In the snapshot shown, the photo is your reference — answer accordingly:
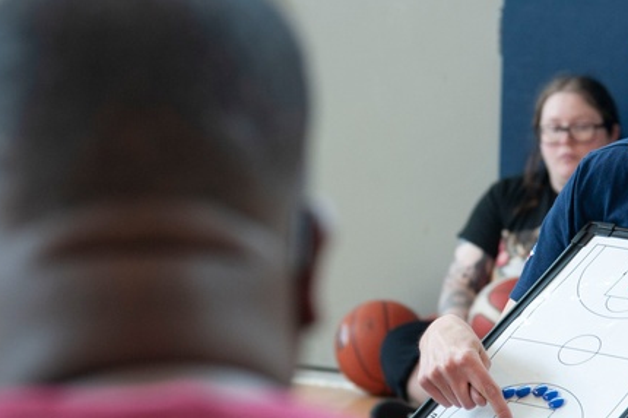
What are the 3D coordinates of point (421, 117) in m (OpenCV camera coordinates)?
(0.38, -0.33, 5.25)

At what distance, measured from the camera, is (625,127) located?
4814 mm

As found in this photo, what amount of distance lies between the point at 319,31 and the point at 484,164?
79cm

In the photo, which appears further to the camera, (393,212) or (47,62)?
(393,212)

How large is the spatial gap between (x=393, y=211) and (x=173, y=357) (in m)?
4.67

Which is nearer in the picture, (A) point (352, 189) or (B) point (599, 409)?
(B) point (599, 409)

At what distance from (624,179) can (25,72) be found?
1896 millimetres

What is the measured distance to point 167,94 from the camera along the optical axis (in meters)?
0.69

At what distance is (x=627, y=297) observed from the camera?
89.5 inches

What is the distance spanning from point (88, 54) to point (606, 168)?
1.90 m

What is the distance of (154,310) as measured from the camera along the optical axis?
67cm

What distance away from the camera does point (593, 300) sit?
2316 mm

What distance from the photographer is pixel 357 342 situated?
4983 millimetres

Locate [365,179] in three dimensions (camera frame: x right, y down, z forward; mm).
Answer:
(190, -109, 5370)

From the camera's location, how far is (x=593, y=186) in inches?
97.9

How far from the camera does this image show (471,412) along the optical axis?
230cm

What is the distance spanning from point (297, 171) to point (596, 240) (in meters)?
1.72

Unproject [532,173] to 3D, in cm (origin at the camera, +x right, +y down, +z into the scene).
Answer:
(69, -11, 460)

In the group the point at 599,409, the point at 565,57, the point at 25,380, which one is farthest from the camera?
the point at 565,57

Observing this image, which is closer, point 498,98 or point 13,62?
point 13,62

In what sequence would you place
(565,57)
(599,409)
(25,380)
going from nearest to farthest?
(25,380) < (599,409) < (565,57)

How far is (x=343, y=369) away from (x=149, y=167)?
174 inches

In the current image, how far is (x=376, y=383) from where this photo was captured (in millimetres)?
5006
